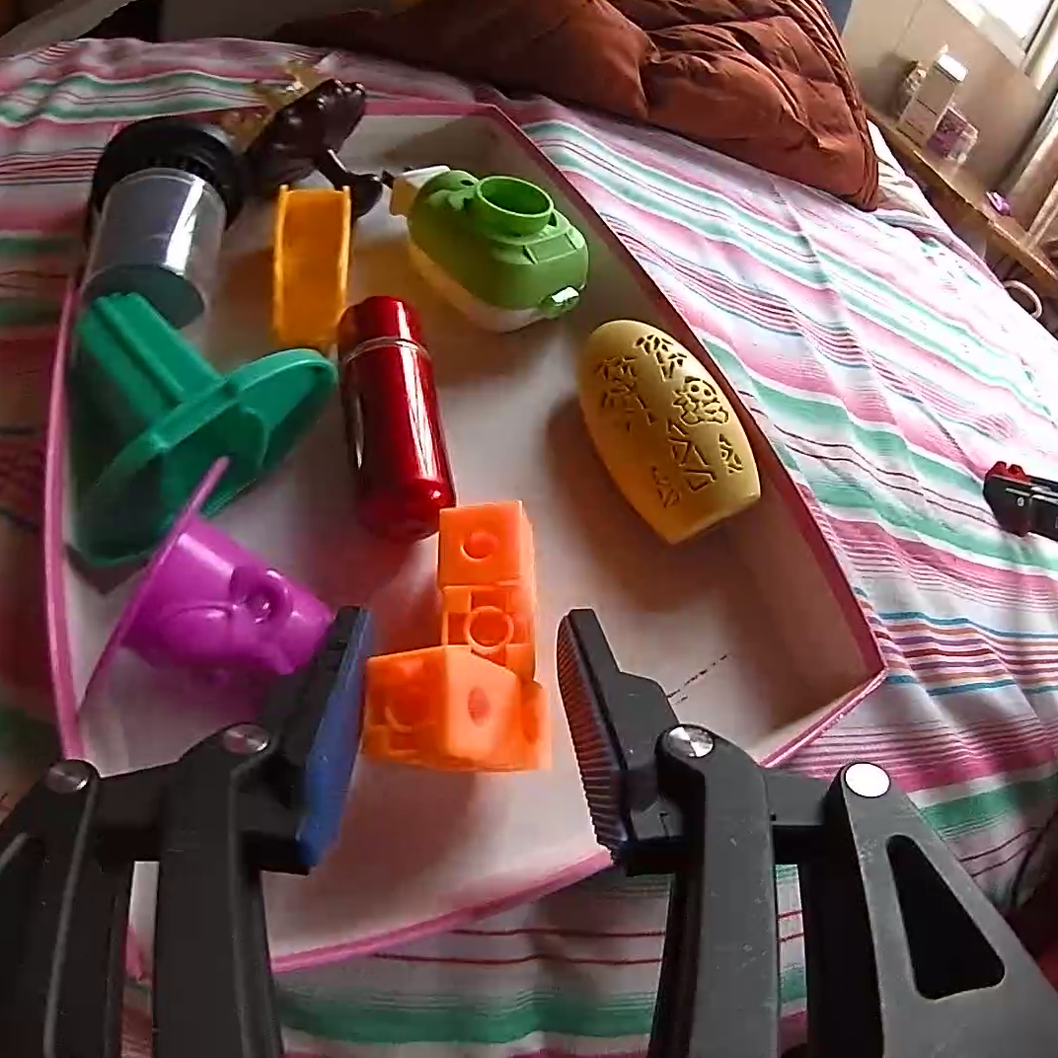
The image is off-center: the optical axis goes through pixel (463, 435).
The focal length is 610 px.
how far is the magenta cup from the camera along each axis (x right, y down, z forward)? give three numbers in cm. [-4.5, 2.7, 10.2]
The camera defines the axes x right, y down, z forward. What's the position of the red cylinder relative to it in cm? [-2.0, -2.4, 15.9]
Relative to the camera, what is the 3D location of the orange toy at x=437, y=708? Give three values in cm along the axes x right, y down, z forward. [-0.4, 4.0, 9.3]
